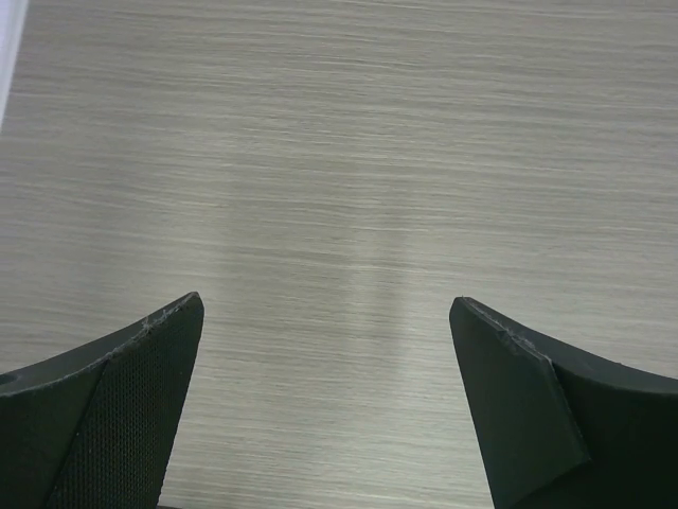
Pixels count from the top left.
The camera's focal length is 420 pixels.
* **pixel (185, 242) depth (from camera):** 15.1in
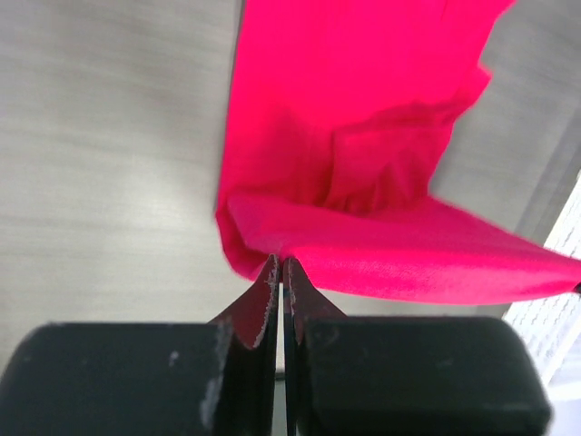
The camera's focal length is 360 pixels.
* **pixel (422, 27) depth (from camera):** 12.3in
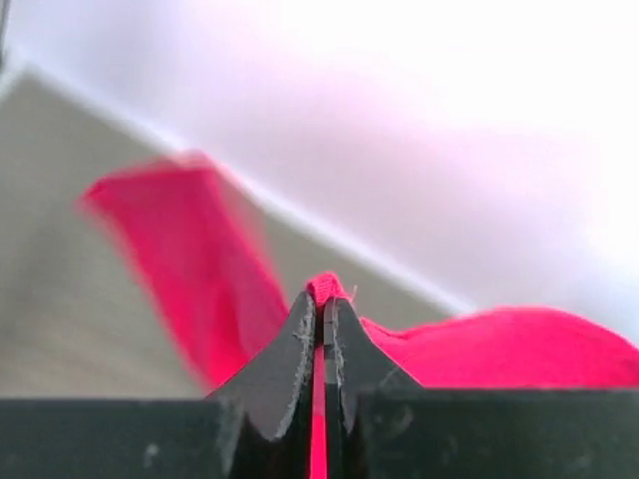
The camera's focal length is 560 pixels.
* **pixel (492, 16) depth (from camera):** 21.9in
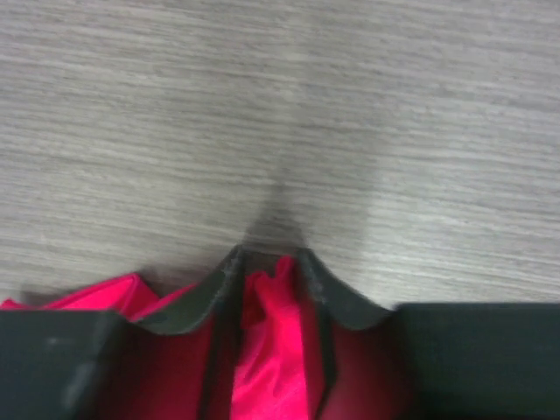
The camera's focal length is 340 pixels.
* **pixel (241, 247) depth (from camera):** 5.8in
